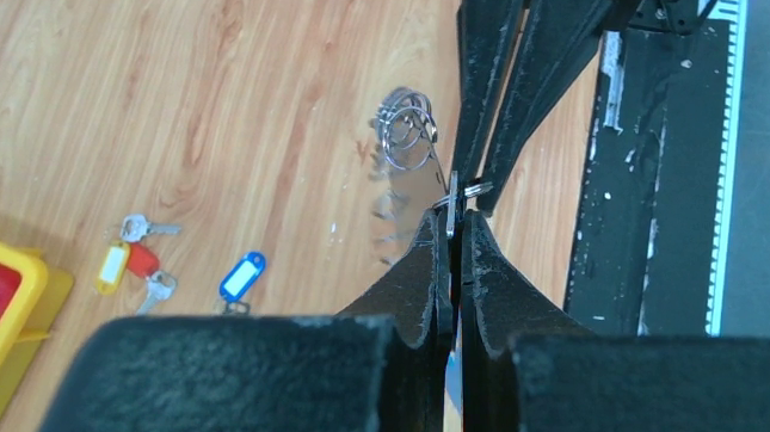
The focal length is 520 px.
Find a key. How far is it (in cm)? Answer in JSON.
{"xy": [136, 227], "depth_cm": 46.3}
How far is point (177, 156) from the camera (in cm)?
48.2
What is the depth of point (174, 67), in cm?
50.2
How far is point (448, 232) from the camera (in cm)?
12.5
